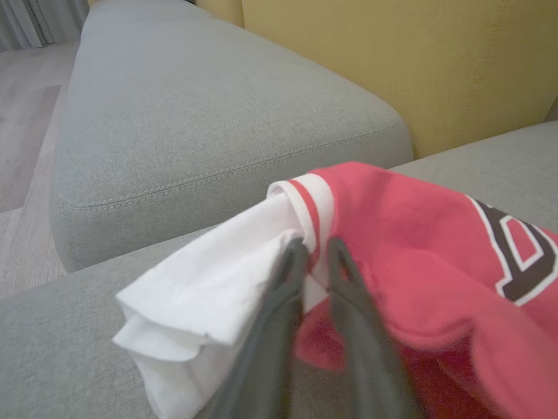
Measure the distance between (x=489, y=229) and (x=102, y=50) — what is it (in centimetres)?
96.9

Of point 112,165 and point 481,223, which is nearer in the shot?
point 481,223

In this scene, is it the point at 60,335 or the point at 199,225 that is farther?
the point at 199,225

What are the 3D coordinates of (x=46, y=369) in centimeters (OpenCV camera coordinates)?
(-12.6, 8.7, 16.0)

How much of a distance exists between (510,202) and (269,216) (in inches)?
9.37

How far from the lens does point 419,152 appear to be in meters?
0.534

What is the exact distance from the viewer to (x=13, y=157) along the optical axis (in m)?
1.127

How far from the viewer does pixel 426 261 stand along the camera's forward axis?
0.104 meters

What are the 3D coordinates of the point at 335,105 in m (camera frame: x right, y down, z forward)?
(0.093, -0.171, 0.466)

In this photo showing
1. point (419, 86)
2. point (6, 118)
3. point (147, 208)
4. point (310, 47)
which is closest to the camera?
point (147, 208)

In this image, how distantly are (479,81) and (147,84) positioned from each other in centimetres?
55.7

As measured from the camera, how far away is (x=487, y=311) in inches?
2.89

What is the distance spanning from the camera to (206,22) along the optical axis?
1.087 meters

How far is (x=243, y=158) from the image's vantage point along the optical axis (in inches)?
15.22

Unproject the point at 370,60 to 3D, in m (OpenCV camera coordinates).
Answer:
(0.190, -0.309, 0.579)

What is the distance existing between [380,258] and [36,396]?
0.185 metres

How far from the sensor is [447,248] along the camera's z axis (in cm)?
10.5

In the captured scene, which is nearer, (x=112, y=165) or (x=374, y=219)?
(x=374, y=219)

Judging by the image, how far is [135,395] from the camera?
142 millimetres

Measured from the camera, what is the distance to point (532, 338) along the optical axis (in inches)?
2.77

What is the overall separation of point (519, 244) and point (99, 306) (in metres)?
0.232

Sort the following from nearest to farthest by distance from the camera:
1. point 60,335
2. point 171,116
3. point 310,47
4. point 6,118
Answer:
point 60,335 < point 171,116 < point 310,47 < point 6,118

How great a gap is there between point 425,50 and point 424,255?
48.9cm
